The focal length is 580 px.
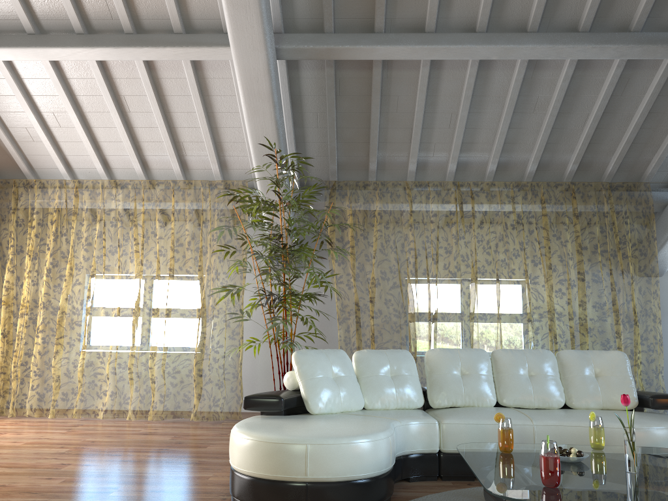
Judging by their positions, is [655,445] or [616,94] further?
[616,94]

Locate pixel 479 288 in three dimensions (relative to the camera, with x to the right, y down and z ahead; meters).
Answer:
(2.93, 0.76, 11.68)

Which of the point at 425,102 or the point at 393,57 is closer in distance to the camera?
the point at 393,57

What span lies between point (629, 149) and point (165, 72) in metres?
4.71

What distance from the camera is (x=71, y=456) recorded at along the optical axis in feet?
13.5

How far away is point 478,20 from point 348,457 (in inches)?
145

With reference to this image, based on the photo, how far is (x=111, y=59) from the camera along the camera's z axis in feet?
16.2

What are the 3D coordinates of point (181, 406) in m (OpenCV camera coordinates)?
(-3.47, 3.55, 13.19)

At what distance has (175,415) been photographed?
42.5 feet

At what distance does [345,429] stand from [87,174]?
4857mm

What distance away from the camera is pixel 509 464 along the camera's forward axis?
8.48 ft

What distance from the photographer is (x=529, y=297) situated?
50.5ft

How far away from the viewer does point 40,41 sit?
4915 mm

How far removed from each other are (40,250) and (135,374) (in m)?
4.45

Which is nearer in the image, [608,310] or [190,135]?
[190,135]

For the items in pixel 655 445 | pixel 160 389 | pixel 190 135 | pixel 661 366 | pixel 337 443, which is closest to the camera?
pixel 337 443

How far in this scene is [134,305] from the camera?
20039 millimetres

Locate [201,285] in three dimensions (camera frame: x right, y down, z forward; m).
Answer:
(-4.51, 1.19, 19.75)

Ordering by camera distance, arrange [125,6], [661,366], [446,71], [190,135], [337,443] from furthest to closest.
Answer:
[661,366]
[190,135]
[446,71]
[125,6]
[337,443]

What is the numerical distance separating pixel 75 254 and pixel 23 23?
35.3ft

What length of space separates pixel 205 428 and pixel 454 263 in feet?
24.4

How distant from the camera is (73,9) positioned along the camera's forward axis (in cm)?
479

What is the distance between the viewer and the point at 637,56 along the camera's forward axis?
4.79m
